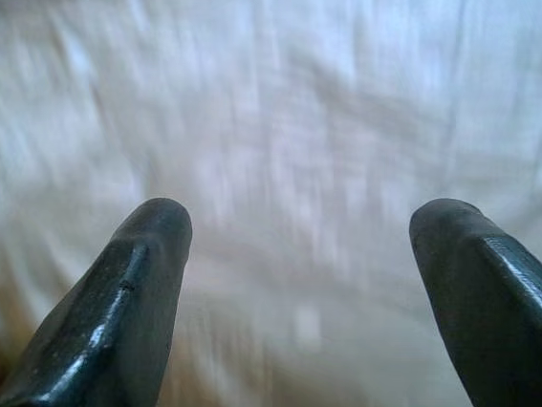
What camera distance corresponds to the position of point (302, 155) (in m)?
0.401

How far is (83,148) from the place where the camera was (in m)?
0.389

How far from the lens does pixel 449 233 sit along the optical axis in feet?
0.274

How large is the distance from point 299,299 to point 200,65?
31.9 centimetres

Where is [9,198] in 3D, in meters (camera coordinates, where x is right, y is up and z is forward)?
(-0.239, 0.005, 0.348)

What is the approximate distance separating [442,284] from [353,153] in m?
0.329

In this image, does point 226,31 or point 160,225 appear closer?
point 160,225

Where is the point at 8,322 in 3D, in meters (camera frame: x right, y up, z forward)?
(-0.213, -0.096, 0.311)

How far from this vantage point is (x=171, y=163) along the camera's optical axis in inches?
15.20

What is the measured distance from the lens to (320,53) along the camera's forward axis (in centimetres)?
50.4

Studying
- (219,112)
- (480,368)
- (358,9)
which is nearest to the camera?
(480,368)

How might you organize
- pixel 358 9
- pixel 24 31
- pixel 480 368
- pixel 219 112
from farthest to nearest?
1. pixel 358 9
2. pixel 24 31
3. pixel 219 112
4. pixel 480 368

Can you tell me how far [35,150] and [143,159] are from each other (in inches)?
4.22

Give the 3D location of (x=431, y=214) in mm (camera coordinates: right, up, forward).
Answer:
(39, -3, 94)

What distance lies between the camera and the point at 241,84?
0.460 metres

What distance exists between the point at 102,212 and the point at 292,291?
185 mm

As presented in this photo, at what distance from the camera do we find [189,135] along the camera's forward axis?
0.409 metres

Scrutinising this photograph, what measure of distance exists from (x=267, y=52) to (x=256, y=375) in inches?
15.43

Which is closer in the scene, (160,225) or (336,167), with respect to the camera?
(160,225)

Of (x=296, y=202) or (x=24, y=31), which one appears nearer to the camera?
(x=296, y=202)

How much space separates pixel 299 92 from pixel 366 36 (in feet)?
0.521

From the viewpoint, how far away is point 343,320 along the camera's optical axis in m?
0.302

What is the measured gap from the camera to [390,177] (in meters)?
0.388
